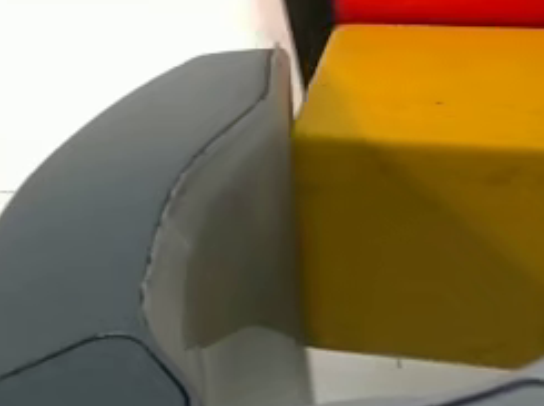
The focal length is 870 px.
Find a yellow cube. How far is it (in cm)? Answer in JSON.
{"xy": [440, 136], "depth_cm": 11.6}
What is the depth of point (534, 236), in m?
0.115
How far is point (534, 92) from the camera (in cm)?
12.5
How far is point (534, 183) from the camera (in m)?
0.113
